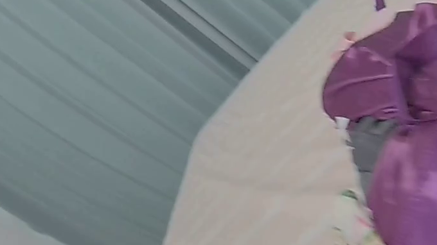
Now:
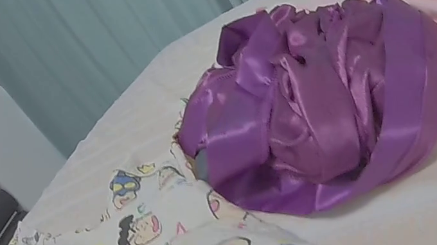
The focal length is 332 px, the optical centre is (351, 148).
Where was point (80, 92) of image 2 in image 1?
[124, 212]
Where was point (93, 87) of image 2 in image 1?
[135, 203]
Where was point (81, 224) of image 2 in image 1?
out of view
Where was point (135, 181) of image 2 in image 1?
out of view
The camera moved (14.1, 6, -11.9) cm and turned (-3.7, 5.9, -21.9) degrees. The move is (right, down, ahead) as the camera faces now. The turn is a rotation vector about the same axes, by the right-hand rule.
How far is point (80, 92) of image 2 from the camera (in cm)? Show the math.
Same point in image 1: (124, 212)
Lens distortion: too large to triangulate
Depth ≈ 155.5 cm
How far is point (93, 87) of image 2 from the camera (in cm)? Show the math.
Same point in image 1: (135, 203)
Lens distortion: too large to triangulate
Depth ≈ 155.6 cm
